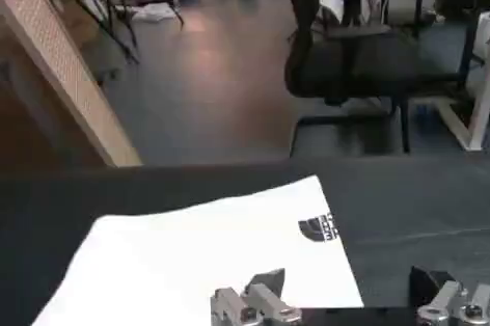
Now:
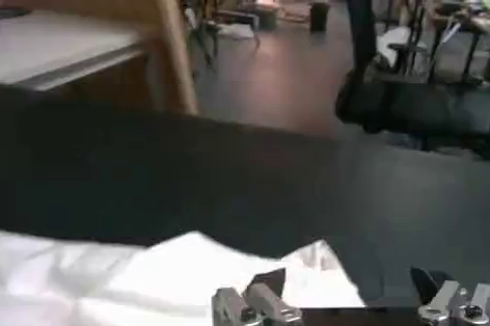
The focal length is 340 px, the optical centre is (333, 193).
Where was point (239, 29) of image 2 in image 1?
[155, 9]
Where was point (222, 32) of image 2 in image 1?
[137, 17]
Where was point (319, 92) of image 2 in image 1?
[263, 65]
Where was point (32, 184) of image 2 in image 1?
out of view
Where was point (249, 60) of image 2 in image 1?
[176, 43]
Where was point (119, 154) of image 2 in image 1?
out of view
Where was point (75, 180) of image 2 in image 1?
out of view
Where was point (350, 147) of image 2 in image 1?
[330, 176]
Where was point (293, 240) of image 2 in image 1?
out of view
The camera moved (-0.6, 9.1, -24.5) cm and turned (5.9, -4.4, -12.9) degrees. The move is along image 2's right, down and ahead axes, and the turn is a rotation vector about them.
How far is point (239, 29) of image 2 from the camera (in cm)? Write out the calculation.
Same point in image 1: (155, 9)
Lens distortion: small
With the camera's turn undone = (155, 9) rotated by (-5.9, 4.4, 12.9) degrees = (232, 28)
Parallax in x = 232 - 239 = -7 px, too small to triangulate
Depth ≈ 426.9 cm
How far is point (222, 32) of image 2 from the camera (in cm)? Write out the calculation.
Same point in image 1: (137, 17)
Lens distortion: small
With the camera's turn undone = (137, 17) rotated by (-5.9, 4.4, 12.9) degrees = (215, 32)
Parallax in x = 215 - 222 = -7 px, too small to triangulate
Depth ≈ 419.8 cm
